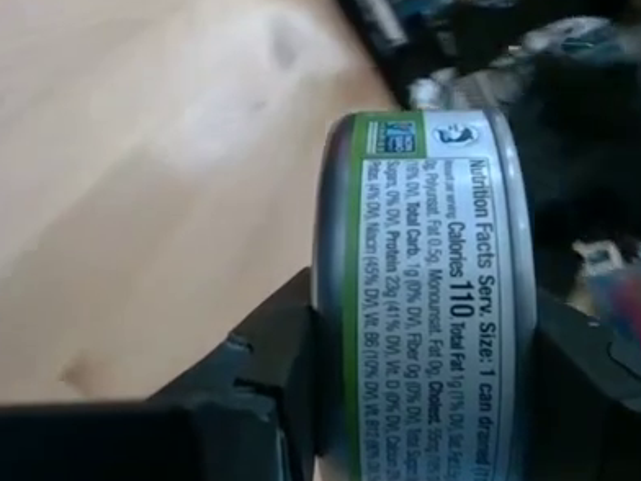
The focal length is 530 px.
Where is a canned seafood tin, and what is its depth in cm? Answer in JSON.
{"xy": [422, 264], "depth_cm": 8.0}
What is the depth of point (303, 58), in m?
0.521
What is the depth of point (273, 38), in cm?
48.1
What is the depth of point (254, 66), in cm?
43.8
